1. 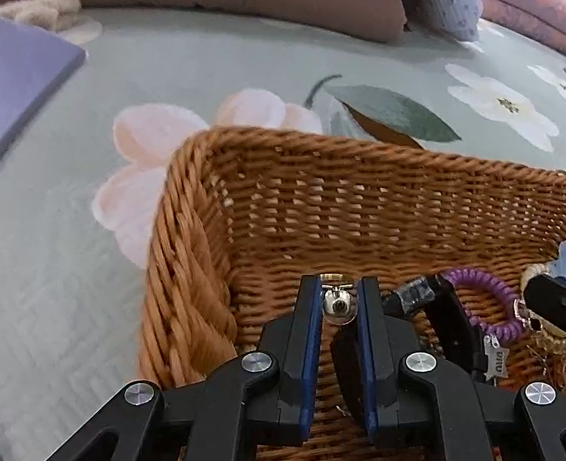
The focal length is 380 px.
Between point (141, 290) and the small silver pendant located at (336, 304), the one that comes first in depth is the small silver pendant located at (336, 304).
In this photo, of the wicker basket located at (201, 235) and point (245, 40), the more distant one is point (245, 40).
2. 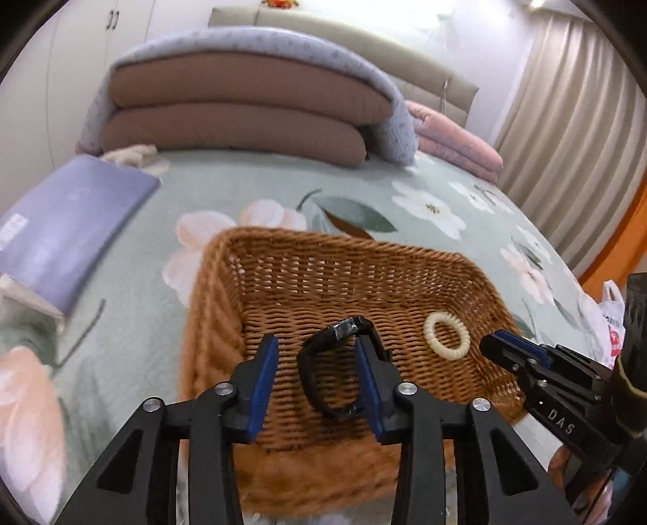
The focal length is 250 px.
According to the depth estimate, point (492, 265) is 15.9 inches from the camera.
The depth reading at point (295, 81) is 14.9 inches.
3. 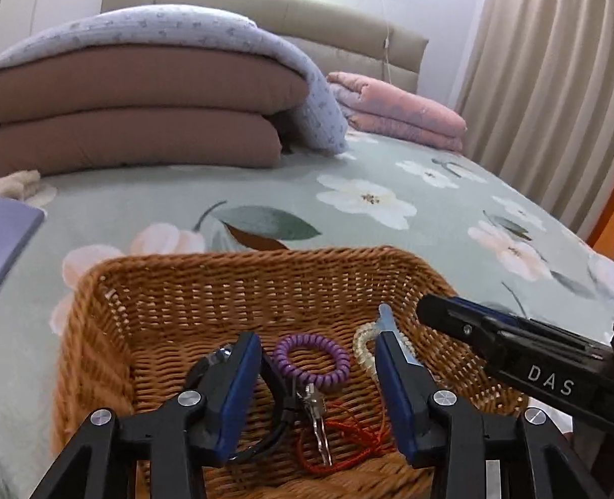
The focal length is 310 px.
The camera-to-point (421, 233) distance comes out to 18.8 inches.
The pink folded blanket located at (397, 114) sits 45.7 inches from the camera.
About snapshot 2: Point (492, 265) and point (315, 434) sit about 17.6 inches from each other.
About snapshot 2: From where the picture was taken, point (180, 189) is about 12.5 inches away.
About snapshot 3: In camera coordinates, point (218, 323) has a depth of 8.9 inches.
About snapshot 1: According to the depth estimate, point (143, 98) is 11.4 inches from the camera.
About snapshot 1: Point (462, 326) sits 5.8 inches from the camera.
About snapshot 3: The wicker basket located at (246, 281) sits 9.0 inches from the camera.
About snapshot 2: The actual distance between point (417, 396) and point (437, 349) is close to 6.2 inches.
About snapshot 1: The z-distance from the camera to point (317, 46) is 17.0 inches.
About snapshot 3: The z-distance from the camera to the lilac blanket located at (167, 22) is 14.7 inches.
